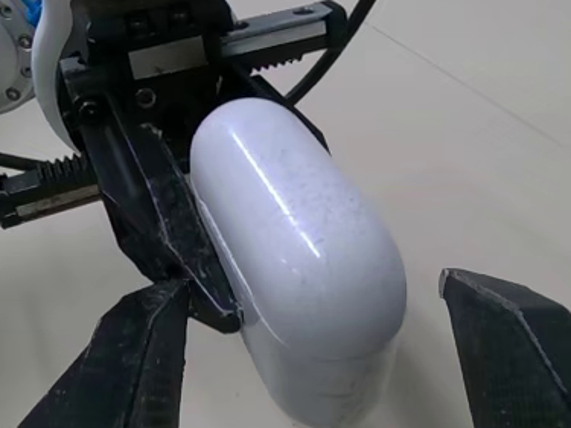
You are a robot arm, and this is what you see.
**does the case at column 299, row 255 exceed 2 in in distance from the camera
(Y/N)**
Y

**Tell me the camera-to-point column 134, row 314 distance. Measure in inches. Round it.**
The camera is 3 in from point column 134, row 314.

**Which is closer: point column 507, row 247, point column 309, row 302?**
The nearer one is point column 309, row 302.

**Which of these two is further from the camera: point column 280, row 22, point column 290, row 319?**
Point column 280, row 22 is the farther one.

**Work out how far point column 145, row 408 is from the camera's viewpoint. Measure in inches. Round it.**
It's roughly 3 in from the lens.

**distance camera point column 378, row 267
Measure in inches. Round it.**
About 3 in from the camera.

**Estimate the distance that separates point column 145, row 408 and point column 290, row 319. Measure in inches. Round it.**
approx 1 in

